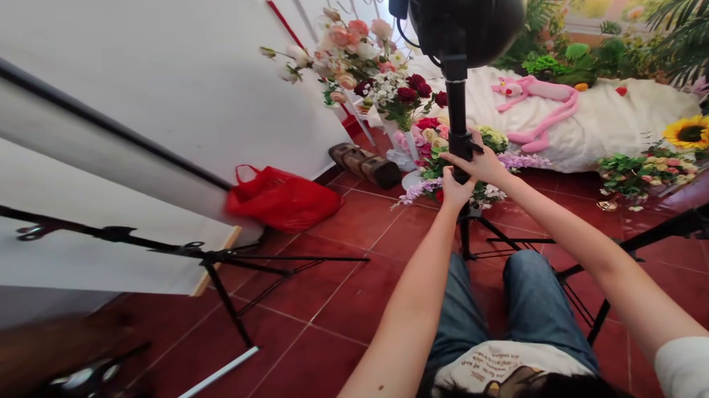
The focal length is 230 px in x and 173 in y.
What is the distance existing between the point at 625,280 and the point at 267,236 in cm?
184.0

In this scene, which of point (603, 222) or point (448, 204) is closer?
point (448, 204)

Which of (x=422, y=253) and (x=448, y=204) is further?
(x=448, y=204)

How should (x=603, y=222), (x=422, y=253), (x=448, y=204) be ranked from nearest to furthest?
(x=422, y=253) → (x=448, y=204) → (x=603, y=222)

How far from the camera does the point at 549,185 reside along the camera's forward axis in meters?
1.219

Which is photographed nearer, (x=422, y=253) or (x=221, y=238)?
(x=422, y=253)

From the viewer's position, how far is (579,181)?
4.291 feet

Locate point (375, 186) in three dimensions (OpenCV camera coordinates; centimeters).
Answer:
(12.8, -12.6, 185.0)

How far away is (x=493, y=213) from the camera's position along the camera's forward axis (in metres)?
1.350

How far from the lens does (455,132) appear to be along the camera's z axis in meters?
0.323

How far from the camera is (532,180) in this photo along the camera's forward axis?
1228 mm

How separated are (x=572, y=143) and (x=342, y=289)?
1.694 m

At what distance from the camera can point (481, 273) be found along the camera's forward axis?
111.4 centimetres

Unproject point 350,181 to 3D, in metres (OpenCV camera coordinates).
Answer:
(-0.030, -0.183, 2.067)

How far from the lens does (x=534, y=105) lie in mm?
1210

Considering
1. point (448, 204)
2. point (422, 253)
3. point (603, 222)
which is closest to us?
point (422, 253)

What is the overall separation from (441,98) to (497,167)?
73.4 centimetres

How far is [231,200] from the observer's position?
1579 millimetres

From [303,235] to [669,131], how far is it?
92.33 inches

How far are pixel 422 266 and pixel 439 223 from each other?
10.4cm

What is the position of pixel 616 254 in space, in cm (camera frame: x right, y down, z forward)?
(28.8, 9.5, 16.8)

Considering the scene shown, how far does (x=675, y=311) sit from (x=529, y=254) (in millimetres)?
491

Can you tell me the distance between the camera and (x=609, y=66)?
3.552ft
